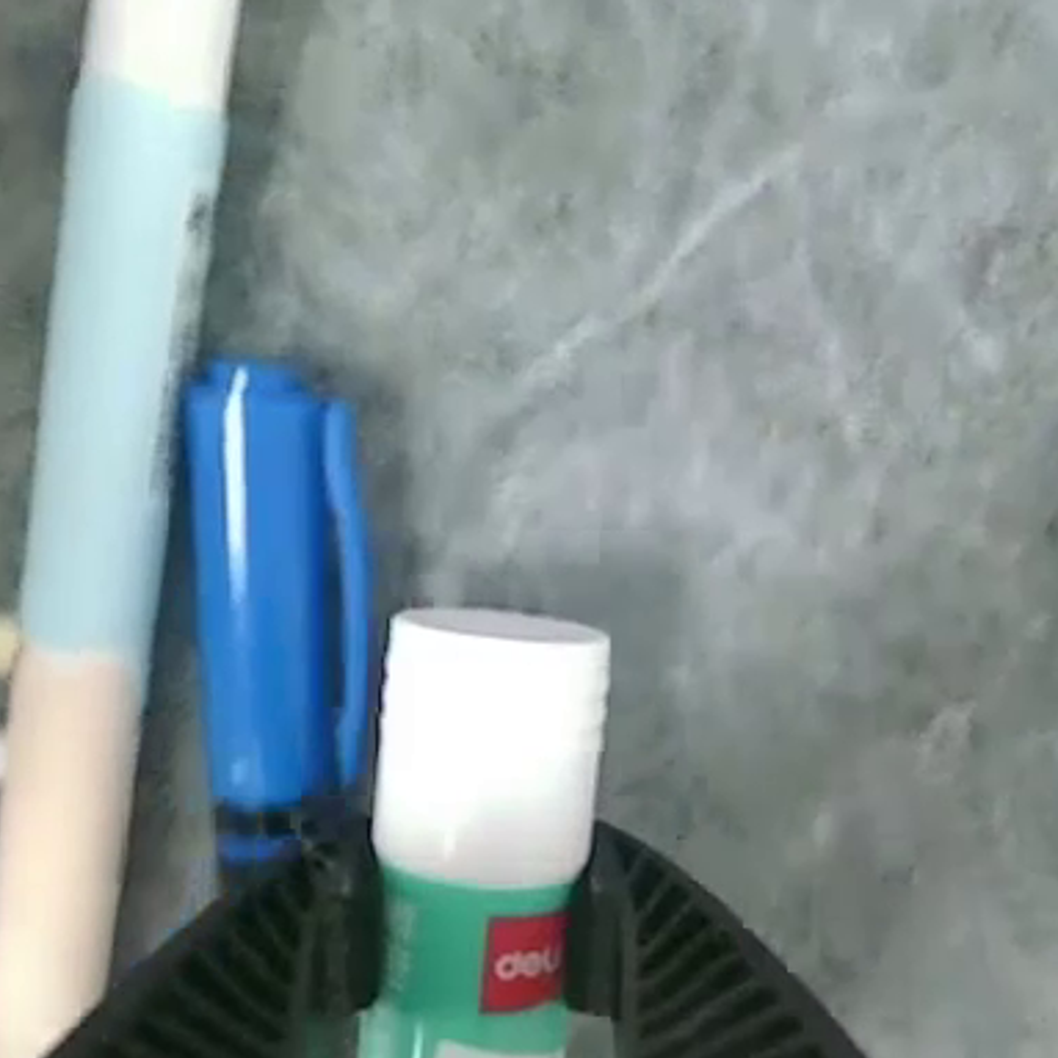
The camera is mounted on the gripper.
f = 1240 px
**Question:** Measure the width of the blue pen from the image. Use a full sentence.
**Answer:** Measured across, the blue pen comes to 1.6 cm.

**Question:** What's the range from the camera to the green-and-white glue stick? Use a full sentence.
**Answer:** The camera sees the green-and-white glue stick at a depth of 11.3 cm.

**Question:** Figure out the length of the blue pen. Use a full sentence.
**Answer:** The estimated length of the blue pen is 4.2 cm.

